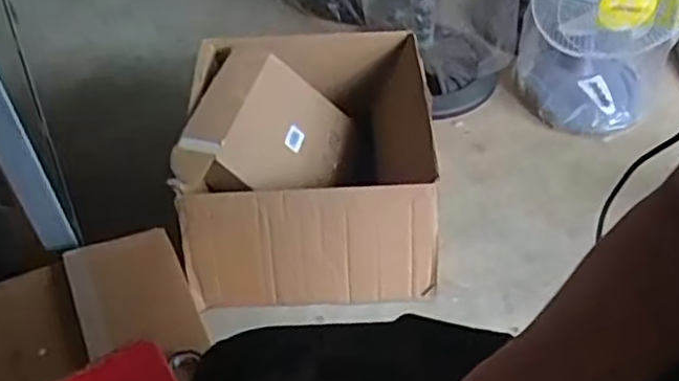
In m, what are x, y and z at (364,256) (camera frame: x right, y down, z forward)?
(0.040, 0.105, 1.075)

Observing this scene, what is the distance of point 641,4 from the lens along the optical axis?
1.235 m

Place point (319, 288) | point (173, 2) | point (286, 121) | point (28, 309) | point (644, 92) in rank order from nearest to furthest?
point (28, 309), point (319, 288), point (286, 121), point (644, 92), point (173, 2)

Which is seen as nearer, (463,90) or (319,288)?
(319,288)

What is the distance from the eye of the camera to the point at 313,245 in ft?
3.479

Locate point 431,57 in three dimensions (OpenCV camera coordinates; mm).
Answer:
(215, -312, 1576)

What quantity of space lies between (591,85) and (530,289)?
1.744 feet

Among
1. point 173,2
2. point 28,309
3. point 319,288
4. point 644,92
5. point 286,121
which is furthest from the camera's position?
point 173,2

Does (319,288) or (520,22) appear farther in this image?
(520,22)

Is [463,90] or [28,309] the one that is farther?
[463,90]

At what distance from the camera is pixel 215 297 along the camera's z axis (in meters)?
1.067

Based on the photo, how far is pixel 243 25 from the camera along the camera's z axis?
6.620ft

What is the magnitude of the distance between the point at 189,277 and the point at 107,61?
2.965 ft

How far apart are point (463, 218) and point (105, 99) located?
1.007 metres

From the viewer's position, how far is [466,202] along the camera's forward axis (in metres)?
1.389

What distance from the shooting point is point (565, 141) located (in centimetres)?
150.3

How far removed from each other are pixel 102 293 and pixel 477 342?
0.673 meters

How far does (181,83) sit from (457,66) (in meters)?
0.786

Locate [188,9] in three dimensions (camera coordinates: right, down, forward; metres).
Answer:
(-0.417, -0.503, 1.941)

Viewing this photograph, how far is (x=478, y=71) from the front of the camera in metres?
1.521

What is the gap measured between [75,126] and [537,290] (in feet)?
4.035

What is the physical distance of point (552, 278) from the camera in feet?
4.165

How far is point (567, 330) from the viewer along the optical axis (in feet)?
1.137
